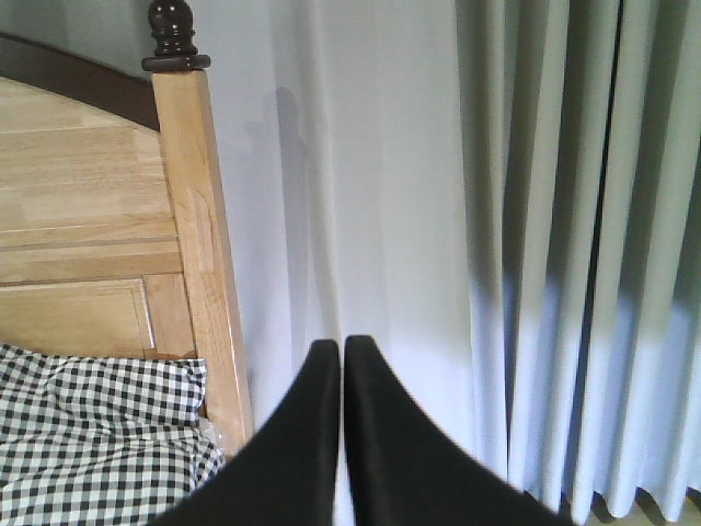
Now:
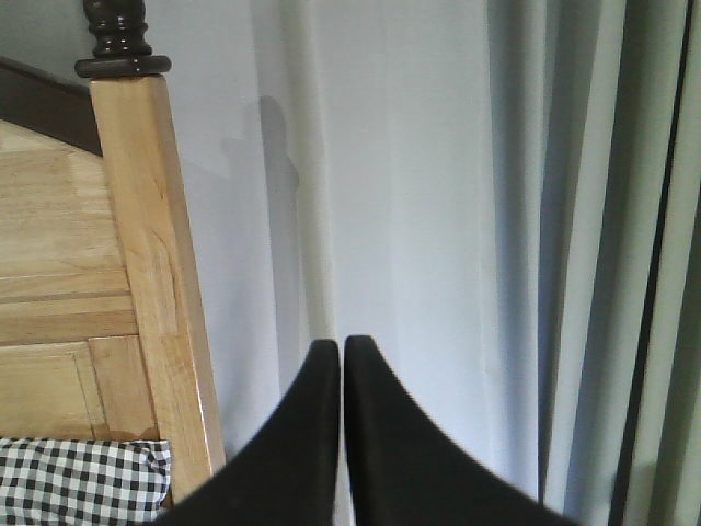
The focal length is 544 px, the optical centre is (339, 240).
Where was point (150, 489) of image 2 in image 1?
[190, 395]
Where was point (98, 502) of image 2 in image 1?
[150, 403]
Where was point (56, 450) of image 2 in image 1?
[116, 365]
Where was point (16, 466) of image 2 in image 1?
[86, 375]
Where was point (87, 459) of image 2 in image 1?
[140, 372]
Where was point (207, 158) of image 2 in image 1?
[234, 137]
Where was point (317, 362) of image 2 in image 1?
on the gripper
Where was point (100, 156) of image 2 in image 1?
[157, 131]
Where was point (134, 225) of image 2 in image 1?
[182, 184]
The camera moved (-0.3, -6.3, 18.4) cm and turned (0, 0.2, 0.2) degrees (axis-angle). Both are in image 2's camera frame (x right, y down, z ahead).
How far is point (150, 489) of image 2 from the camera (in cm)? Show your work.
Same point in image 1: (190, 395)
Lens distortion: small
Corrected for the turn = (190, 395) rotated by (0, -0.2, -0.2) degrees = (188, 396)
Parallax in y = 396 - 489 = -93 px
Pixels from centre = 396 - 240 = 156 px
Depth = (focal length · move down - pixels from centre · move ahead) / parallax = (544 · (-6.3) - 156 · 18.4) / (-93) = (-3427.2 - 2870.4) / (-93) = -6297.6 / (-93) = 67.7 cm
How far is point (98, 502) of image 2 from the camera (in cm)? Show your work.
Same point in image 1: (150, 403)
Lens distortion: small
Corrected for the turn = (150, 403) rotated by (0, -0.2, -0.2) degrees = (148, 404)
Parallax in y = 404 - 502 = -98 px
Pixels from centre = 404 - 240 = 164 px
Depth = (focal length · move down - pixels from centre · move ahead) / parallax = (544 · (-6.3) - 164 · 18.4) / (-98) = (-3427.2 - 3017.6) / (-98) = -6444.8 / (-98) = 65.8 cm
